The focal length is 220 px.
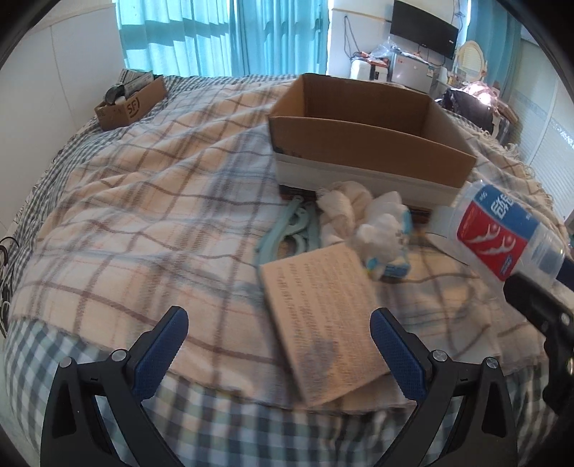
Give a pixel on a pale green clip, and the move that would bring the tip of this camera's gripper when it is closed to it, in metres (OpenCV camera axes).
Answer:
(294, 230), offset (0.016, -0.051, 0.095)

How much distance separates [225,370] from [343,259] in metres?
0.115

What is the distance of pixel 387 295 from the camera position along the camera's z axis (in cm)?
18.1

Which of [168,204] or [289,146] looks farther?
[168,204]

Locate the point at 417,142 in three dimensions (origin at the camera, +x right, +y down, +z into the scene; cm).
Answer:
(12.4, -9.3, 15.4)

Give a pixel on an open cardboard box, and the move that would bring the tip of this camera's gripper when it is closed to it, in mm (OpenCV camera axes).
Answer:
[369, 140], offset (81, -129, 39)

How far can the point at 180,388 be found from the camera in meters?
0.110

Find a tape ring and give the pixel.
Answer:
(441, 223)

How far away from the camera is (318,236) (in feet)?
0.712

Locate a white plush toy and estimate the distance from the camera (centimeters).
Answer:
[380,230], 16.1 centimeters

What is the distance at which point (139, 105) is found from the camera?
44.9 cm

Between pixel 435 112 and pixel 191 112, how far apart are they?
414 millimetres

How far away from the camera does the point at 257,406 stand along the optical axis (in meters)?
0.117

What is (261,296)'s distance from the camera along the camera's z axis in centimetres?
16.3

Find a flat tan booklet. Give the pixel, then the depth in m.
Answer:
(323,319), 0.137 m

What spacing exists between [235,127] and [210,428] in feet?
1.309

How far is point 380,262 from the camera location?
0.163m

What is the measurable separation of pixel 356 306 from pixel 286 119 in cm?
16.4

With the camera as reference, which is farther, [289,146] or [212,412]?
[289,146]

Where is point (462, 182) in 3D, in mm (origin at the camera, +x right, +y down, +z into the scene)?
(194, -67, 165)

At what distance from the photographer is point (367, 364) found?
0.122 metres

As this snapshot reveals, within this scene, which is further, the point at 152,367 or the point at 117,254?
the point at 117,254
